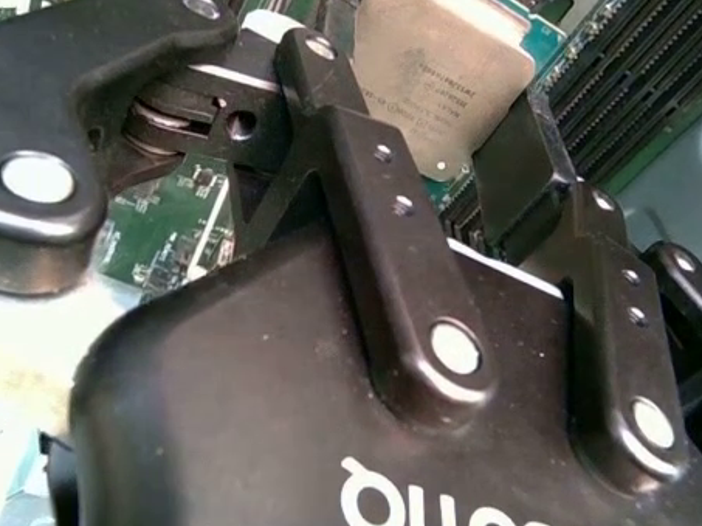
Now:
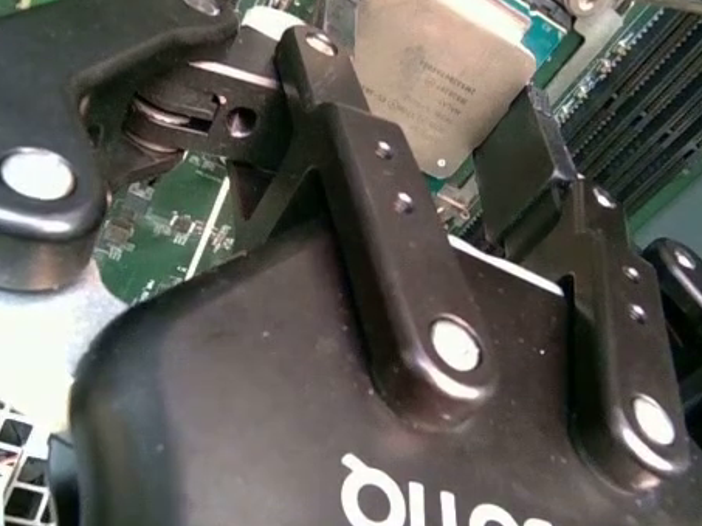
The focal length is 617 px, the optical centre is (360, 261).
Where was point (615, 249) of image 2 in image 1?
on the gripper
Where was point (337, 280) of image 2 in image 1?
on the gripper
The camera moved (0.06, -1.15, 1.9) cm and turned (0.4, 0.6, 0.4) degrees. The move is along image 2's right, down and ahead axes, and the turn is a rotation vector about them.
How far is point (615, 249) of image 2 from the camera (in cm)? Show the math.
Match in image 1: it moves with the camera, so can't triangulate
Depth by eye ~ 11.7 cm
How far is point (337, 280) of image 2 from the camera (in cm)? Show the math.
Match in image 1: it moves with the camera, so can't triangulate
Depth by eye ~ 8.6 cm
